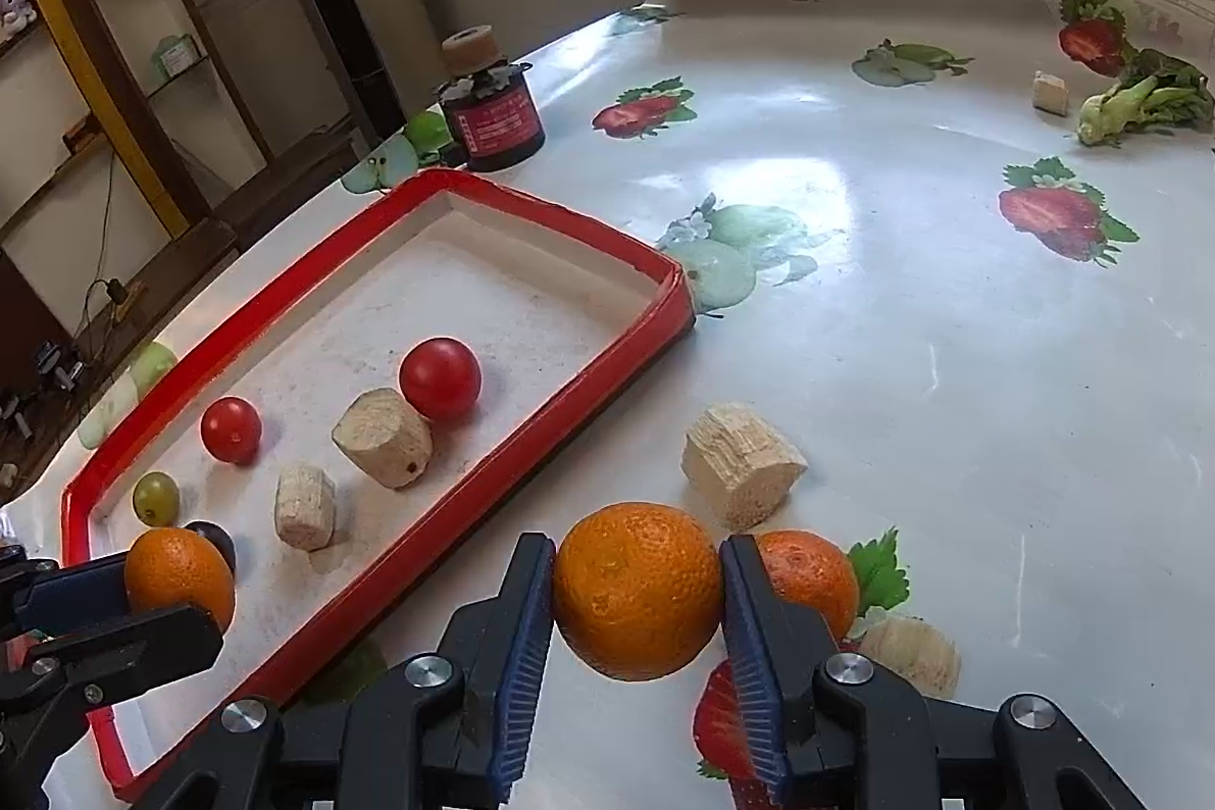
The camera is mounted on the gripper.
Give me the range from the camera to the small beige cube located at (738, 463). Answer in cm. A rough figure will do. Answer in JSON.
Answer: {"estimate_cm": 18}
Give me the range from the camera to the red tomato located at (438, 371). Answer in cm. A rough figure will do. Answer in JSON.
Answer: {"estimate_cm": 23}
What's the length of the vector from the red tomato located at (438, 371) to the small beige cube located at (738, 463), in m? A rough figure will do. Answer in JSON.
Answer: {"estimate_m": 0.12}
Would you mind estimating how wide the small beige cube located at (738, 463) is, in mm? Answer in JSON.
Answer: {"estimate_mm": 37}
